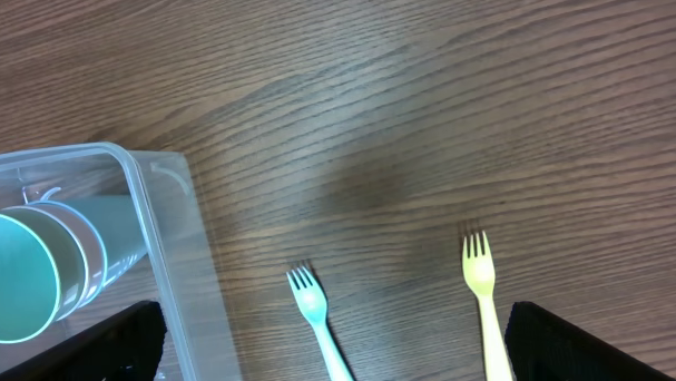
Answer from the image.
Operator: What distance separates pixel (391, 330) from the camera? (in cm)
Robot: The camera is 32.4cm from pixel (391, 330).
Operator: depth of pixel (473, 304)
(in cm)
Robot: Looks like 31.7cm.
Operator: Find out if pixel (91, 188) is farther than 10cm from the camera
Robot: yes
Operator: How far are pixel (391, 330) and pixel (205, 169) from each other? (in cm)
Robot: Around 21.7cm, point to point.
